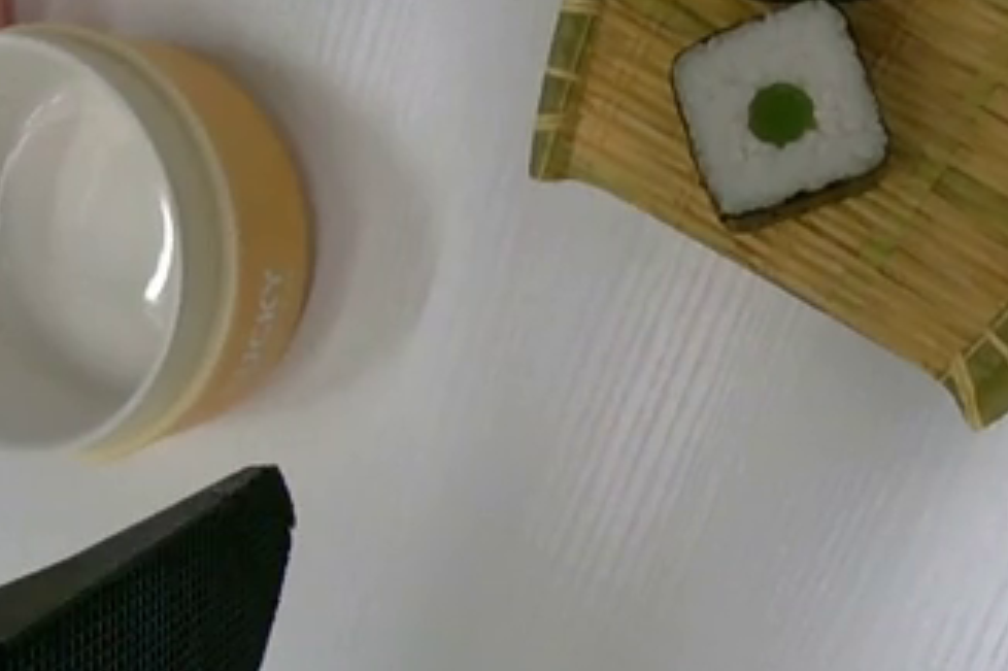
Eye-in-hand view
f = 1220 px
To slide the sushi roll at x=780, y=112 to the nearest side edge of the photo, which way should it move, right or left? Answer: right
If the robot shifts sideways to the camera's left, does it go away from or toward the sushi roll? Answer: away from
